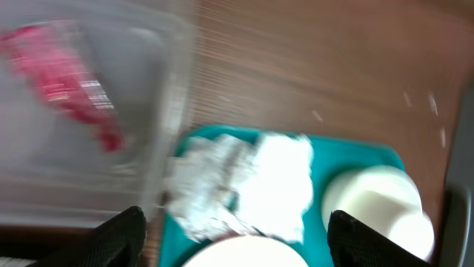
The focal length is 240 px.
Question: To bring the teal tray located at (341, 155) to the red snack wrapper located at (43, 55), should the robot move it toward the left or the right side of the image?
Answer: Left

Question: I need the gripper to get away from the red snack wrapper located at (43, 55). In the image, should it go down or up?
Answer: Down

Question: Up or down in the image: which way must the red snack wrapper located at (43, 55) move to reach the teal tray located at (341, 155)?
Answer: Down

